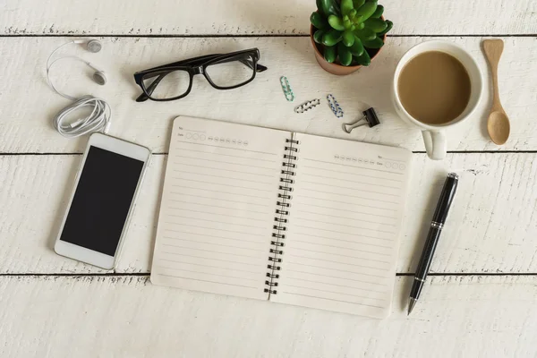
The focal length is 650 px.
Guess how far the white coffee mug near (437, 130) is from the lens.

63.3 cm

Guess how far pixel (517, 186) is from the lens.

69.1 cm

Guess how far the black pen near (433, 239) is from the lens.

67.4 cm

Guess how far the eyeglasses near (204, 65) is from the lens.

67.5 cm

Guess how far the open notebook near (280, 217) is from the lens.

68.3 cm

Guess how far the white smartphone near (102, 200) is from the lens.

68.3 cm

